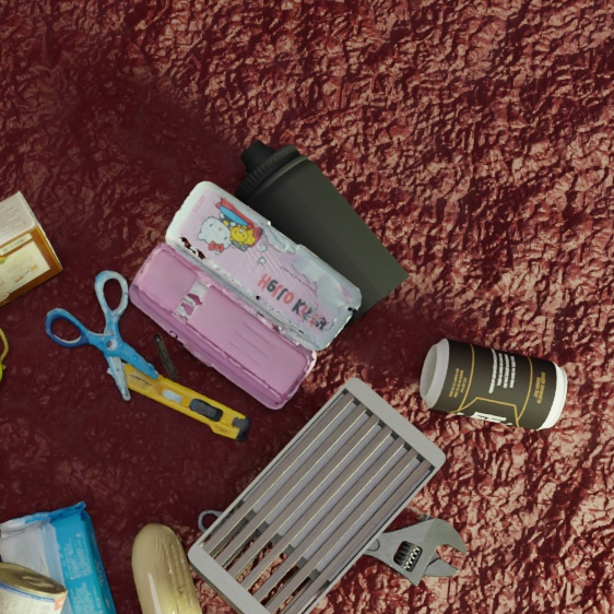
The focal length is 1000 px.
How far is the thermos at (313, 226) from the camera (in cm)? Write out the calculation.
Opposite edges: (245, 149), (387, 295)
Physical size across the line of sight ≈ 20.5 cm
Size in the image = √((387 - 245)² + (295 - 149)²) = 204 px
Distance from the camera = focal length · physical size / size in the image = 1000 · 20.5 / 204 = 100.5 cm
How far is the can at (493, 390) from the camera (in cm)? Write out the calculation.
Opposite edges: (421, 371), (565, 400)
Physical size across the line of sight ≈ 14.8 cm
Size in the image = √((565 - 421)² + (400 - 371)²) = 147 px
Distance from the camera = focal length · physical size / size in the image = 1000 · 14.8 / 147 = 100.7 cm
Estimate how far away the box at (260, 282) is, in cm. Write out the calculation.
Opposite edges: (168, 226), (331, 343)
Physical size across the line of sight ≈ 19.9 cm
Size in the image = √((331 - 168)² + (343 - 226)²) = 201 px
Distance from the camera = focal length · physical size / size in the image = 1000 · 19.9 / 201 = 99.0 cm
